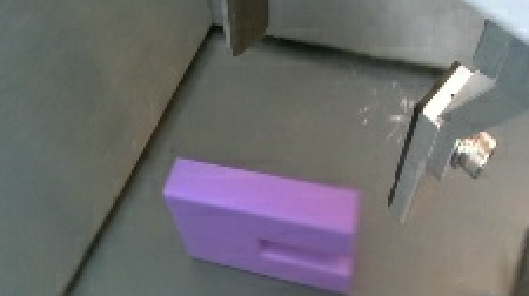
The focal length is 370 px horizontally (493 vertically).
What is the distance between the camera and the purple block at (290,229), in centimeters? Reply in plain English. Measured from the camera, the purple block at (290,229) is 18.5cm away.
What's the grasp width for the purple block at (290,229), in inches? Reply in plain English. The purple block at (290,229) is roughly 2.0in across.
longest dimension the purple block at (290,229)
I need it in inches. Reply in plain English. Along its longest axis, the purple block at (290,229) measures 3.9in.
